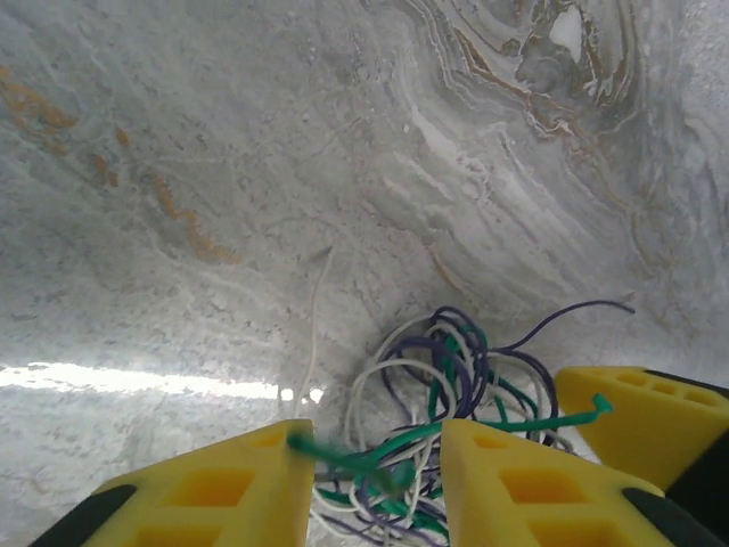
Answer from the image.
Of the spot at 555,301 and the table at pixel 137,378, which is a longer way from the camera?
the spot at 555,301

